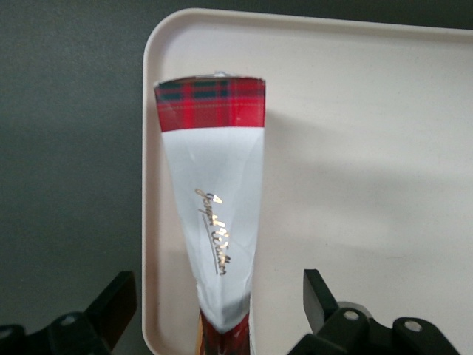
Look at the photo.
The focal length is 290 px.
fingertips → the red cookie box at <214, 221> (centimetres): 5.3
